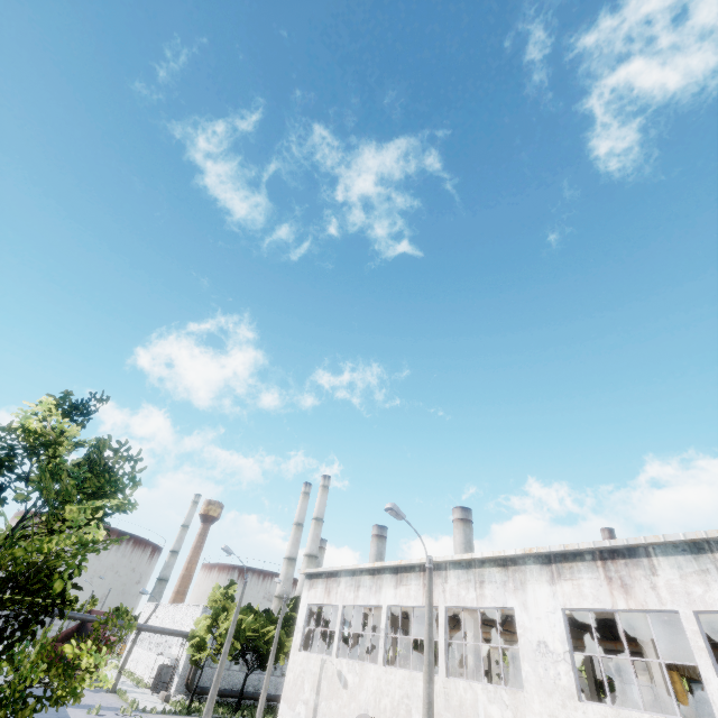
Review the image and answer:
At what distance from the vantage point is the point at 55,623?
238 feet

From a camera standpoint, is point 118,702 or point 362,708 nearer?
point 362,708

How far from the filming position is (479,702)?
14.3 m

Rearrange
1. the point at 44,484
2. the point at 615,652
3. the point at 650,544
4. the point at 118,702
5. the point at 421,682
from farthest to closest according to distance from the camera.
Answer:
the point at 118,702
the point at 615,652
the point at 421,682
the point at 650,544
the point at 44,484

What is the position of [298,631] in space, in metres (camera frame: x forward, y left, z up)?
(24.67, 4.12, -18.70)

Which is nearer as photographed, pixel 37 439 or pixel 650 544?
pixel 37 439

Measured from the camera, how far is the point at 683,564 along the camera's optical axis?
38.8ft

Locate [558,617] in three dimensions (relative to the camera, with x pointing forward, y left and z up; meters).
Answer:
(13.73, -7.62, -9.89)

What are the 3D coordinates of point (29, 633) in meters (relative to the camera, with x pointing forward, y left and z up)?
(5.59, 5.13, -4.27)

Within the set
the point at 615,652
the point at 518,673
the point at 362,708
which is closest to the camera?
the point at 362,708

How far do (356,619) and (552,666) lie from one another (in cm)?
1875

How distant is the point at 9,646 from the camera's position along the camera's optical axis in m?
5.44

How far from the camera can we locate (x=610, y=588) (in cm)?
1295

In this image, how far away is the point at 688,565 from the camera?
11719 millimetres

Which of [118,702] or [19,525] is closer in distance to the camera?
[19,525]

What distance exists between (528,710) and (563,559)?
17.5 ft

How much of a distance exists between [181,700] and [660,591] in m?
42.3

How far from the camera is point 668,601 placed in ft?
38.3

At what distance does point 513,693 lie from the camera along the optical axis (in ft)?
44.7

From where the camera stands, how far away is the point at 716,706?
9945 millimetres

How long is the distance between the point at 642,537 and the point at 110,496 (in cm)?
1647

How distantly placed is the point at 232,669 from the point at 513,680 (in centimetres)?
3421

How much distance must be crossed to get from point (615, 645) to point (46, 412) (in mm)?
33167
